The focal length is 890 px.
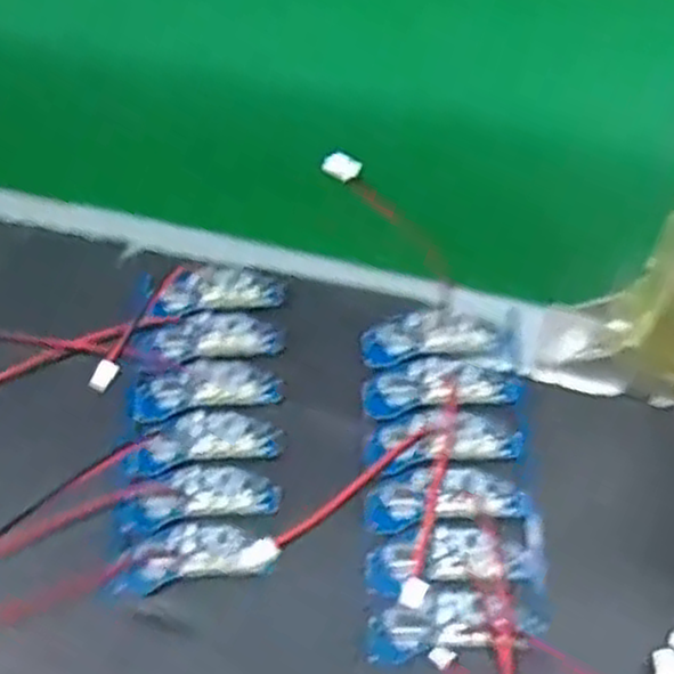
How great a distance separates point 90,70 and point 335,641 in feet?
2.35

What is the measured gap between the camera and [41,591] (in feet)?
1.24

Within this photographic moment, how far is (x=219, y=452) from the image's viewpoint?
0.39m

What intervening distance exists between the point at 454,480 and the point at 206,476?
0.11 meters

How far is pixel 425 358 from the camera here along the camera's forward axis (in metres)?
0.41

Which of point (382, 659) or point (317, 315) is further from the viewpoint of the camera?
point (317, 315)

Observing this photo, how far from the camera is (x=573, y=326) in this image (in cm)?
41.3

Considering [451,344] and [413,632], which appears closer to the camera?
[413,632]

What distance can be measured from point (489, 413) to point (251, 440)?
10.6 centimetres

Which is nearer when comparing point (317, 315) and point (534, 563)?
point (534, 563)

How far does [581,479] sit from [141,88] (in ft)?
2.20

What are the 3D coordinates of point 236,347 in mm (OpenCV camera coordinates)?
(-47, 5, 415)

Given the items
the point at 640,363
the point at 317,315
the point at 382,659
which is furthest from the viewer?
the point at 317,315

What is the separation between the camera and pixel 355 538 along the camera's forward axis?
1.198ft

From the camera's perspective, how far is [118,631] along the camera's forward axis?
35.6 centimetres

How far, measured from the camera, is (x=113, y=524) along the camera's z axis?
14.91 inches

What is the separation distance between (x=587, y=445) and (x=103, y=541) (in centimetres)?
24.5

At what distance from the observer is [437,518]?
366mm

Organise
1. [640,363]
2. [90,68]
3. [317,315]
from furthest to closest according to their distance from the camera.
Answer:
1. [90,68]
2. [317,315]
3. [640,363]

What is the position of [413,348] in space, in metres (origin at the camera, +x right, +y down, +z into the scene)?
(0.035, 0.005, 0.410)

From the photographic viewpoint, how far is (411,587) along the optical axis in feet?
1.17

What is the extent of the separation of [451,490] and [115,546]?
0.14 meters

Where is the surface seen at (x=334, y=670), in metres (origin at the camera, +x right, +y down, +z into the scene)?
(-0.001, 0.130, 0.344)
